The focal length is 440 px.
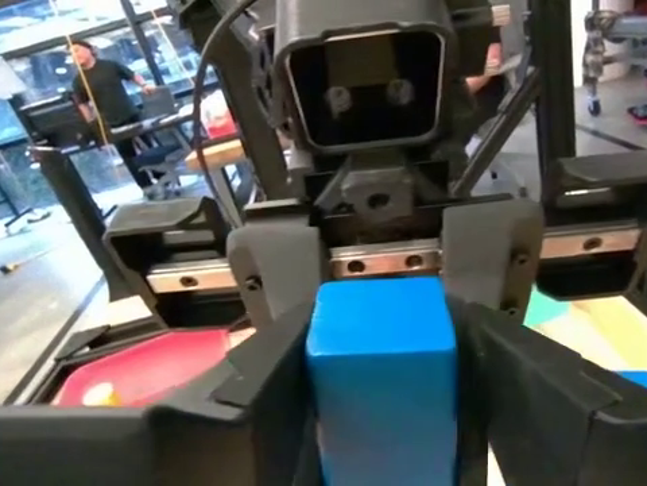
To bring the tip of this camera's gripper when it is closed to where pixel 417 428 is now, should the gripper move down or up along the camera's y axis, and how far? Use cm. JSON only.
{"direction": "down", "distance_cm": 1.7}

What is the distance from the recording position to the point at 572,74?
0.489 metres

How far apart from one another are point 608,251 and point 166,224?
152 millimetres

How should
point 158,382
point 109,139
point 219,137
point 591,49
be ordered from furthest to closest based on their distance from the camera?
1. point 109,139
2. point 591,49
3. point 219,137
4. point 158,382

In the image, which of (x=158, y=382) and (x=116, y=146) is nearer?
(x=158, y=382)

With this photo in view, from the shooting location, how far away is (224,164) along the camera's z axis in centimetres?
188.5

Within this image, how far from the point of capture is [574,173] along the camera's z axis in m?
0.132

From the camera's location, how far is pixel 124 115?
3975mm

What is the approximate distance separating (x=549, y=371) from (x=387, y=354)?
2.7cm

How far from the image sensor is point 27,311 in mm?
3028

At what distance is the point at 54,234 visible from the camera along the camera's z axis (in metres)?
4.372

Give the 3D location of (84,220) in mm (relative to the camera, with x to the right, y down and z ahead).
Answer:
(-1402, -130, 2652)

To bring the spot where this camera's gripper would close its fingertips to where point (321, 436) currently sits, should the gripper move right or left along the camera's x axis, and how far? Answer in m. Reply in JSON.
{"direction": "left", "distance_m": 0.018}

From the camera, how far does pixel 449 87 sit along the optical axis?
0.418 feet

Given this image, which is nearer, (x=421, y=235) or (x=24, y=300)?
(x=421, y=235)

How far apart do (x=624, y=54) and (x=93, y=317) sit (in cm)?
395.1

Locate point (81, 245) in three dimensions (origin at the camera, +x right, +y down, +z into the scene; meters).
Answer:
(-2.122, 0.019, 3.968)

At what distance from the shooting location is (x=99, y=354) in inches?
25.39

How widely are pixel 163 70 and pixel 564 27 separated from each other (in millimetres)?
4357

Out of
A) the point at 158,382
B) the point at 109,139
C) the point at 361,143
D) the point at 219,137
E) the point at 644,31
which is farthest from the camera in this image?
the point at 109,139

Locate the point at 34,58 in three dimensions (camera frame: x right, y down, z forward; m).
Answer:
(-2.487, -1.588, 3.916)

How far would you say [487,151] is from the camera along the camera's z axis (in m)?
0.535

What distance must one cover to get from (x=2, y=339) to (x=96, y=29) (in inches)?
108.27

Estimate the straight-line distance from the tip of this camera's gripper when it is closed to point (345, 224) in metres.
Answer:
0.050

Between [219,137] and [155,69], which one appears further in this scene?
[155,69]

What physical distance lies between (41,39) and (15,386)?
314.5 centimetres

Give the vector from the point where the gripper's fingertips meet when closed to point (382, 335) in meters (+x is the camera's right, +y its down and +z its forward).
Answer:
(-0.006, -0.002, -0.025)
